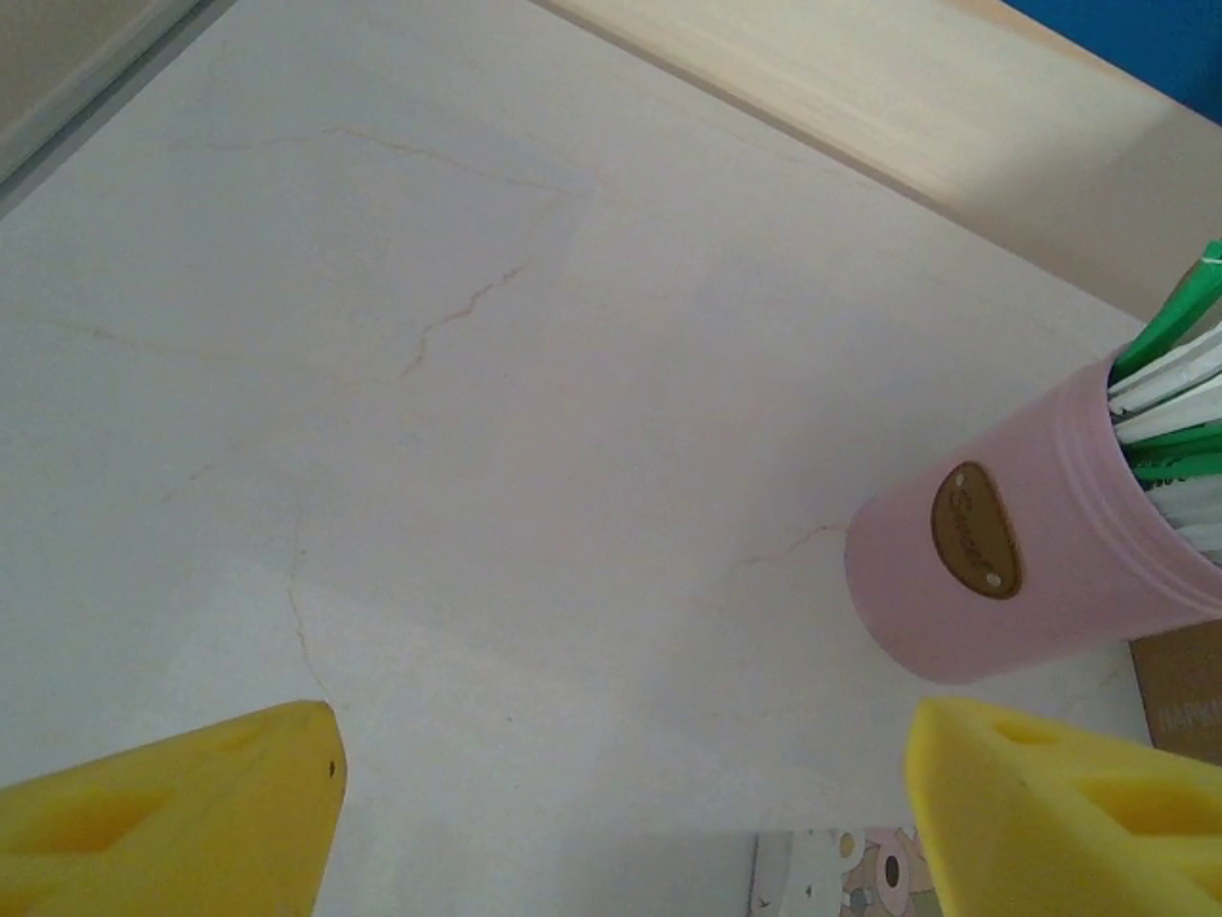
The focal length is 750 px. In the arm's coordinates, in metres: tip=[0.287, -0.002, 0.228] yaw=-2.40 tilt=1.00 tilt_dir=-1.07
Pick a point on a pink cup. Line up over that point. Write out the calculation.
Pink cup: pixel (1024, 553)
Going straight down, the gripper lands at: (418, 827)
Offset right in the picture ~ 0.203 m
Offset up in the picture ~ 0.092 m
Picture right, in the arm's axes = (cos(yaw), sin(yaw)) = (cos(-2.40), sin(-2.40)) = (-0.737, -0.675)
Picture up, in the arm's axes = (-sin(yaw), cos(yaw)) = (0.675, -0.737)
Move = offset right * picture right + offset up * picture up = 0.203 * (-0.737, -0.675) + 0.092 * (0.675, -0.737) = (-0.088, -0.205) m
Target = tip + move = (0.287, -0.002) + (-0.088, -0.205) = (0.199, -0.207) m
Length of the move = sqrt((-0.088)**2 + (-0.205)**2) = 0.223 m
Lined up to begin with (within 0.02 m)? 0.223 >= 0.02, so no
